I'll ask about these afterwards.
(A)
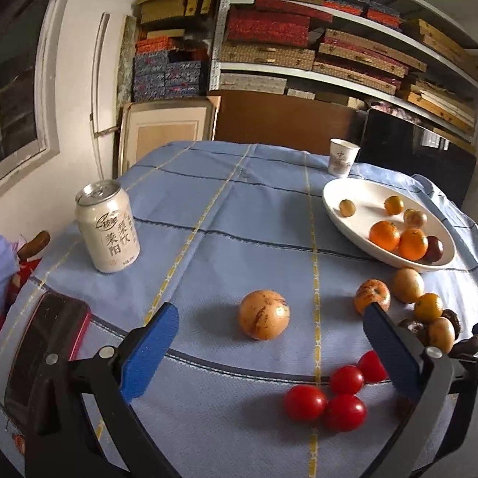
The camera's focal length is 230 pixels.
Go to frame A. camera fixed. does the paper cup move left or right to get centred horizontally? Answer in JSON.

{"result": "left"}

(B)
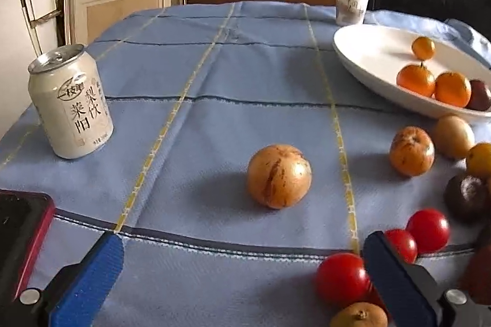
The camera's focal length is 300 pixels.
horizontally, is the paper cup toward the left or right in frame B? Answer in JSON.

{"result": "right"}

